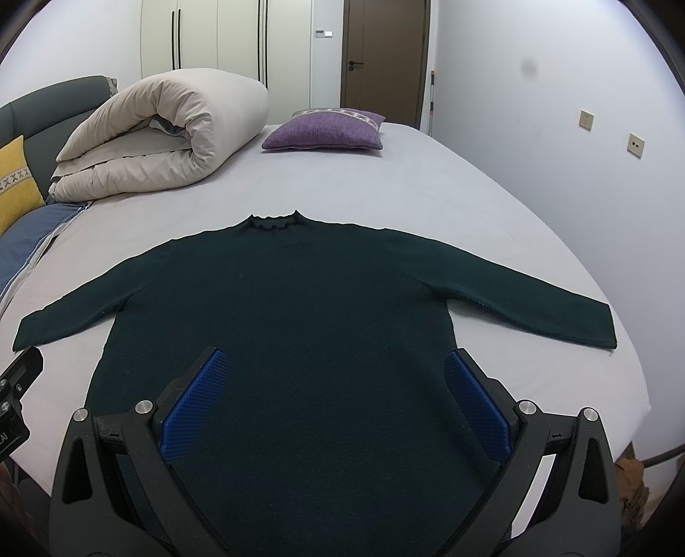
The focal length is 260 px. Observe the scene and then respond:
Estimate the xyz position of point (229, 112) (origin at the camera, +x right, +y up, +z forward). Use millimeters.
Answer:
(-306, 479, 611)

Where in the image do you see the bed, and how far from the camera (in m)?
(428,189), 0.631 m

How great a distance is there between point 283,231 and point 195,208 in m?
0.266

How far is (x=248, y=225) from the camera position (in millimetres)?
473

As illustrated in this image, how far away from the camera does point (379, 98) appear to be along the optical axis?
2259 millimetres

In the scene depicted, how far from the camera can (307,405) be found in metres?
0.242

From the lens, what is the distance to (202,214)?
1.716 feet

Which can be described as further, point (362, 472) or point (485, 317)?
point (485, 317)

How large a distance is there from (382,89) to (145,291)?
9.243ft

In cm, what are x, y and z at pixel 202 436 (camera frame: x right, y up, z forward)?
(-13.3, -15.9, 20.4)

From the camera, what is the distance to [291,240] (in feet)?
1.461

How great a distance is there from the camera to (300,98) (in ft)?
5.984

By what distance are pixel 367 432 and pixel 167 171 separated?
0.777 meters

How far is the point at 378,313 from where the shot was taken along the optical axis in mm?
328

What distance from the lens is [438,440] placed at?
8.22 inches

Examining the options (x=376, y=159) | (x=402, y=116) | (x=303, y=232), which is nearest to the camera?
(x=303, y=232)

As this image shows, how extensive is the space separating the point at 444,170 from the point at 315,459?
2.763ft

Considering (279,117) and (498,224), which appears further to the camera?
(279,117)

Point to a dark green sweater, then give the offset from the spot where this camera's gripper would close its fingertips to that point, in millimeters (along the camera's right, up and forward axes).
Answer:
[295,326], offset (-49, -22, 184)
